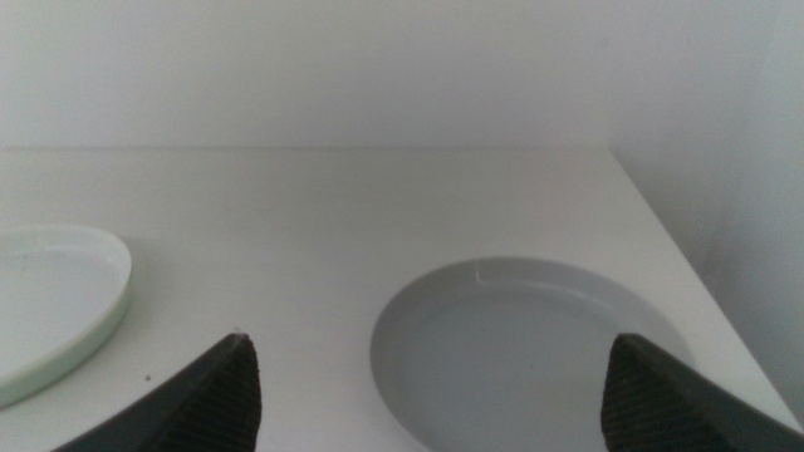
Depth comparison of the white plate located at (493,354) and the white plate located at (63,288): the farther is the white plate located at (63,288).
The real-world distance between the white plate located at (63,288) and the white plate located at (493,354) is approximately 30cm.
